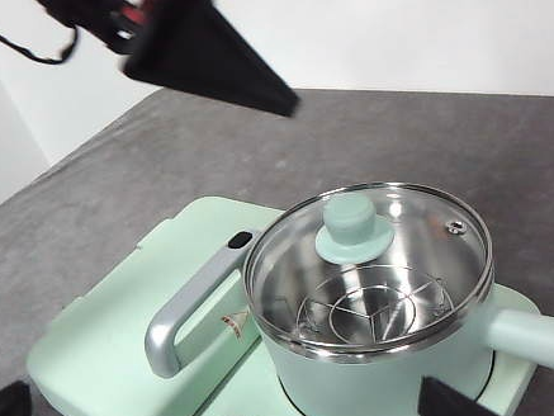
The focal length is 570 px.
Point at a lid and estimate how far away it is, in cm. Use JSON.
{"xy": [370, 268], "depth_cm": 37.7}
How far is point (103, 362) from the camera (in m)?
0.456
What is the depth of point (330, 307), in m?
0.385
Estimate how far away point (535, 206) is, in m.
0.561
